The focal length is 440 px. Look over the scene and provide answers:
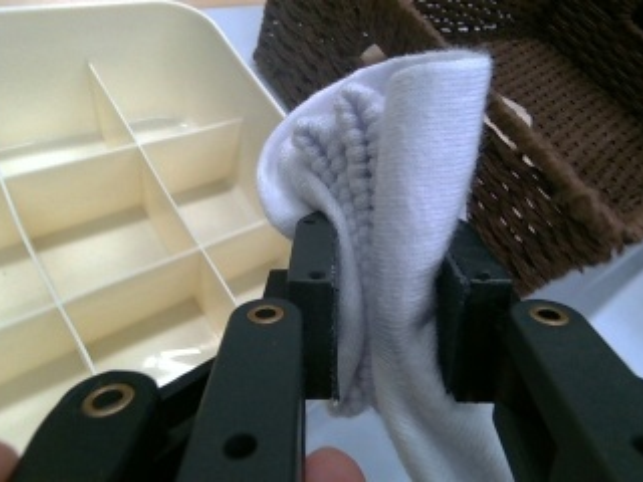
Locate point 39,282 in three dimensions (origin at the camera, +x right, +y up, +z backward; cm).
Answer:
(-13.3, -2.0, -21.0)

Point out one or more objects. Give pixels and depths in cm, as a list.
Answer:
- folded white sock (402,201): 8.3 cm

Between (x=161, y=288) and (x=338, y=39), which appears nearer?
(x=161, y=288)

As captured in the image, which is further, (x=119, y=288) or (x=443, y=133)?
(x=119, y=288)

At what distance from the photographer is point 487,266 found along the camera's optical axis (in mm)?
80

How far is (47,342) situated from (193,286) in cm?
6.4

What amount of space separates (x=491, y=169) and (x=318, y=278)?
153 millimetres

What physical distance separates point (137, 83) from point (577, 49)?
48.7 cm

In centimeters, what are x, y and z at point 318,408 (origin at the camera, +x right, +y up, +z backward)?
(-0.1, -8.4, -21.7)

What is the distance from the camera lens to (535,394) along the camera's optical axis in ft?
0.20

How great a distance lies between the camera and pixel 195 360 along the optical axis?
0.21m

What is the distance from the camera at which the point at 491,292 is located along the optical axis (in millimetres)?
76

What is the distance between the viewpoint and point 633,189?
39.9 cm

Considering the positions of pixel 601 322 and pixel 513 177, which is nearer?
pixel 513 177

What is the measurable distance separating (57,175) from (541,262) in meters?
0.23

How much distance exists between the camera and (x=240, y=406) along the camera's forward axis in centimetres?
5.4

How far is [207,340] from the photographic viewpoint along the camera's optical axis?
217 millimetres

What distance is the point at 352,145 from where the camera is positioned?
95mm
